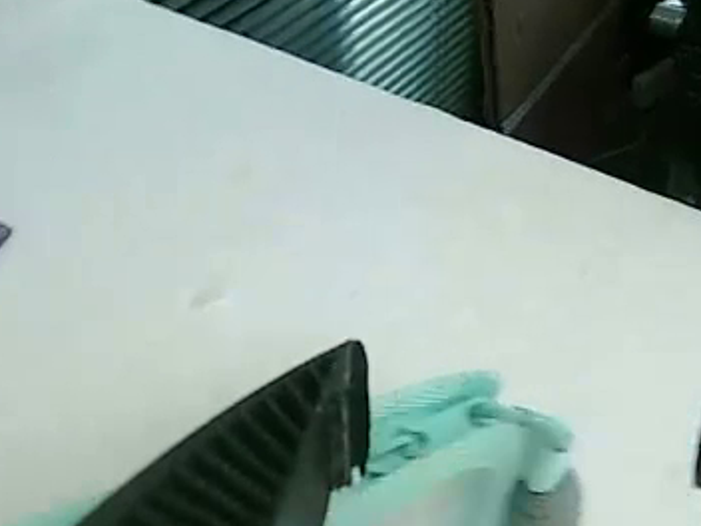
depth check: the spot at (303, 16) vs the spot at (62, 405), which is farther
The spot at (303, 16).
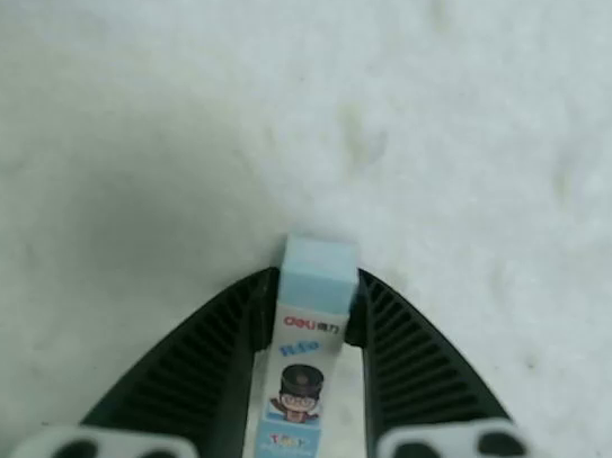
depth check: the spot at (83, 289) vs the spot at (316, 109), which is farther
The spot at (83, 289).
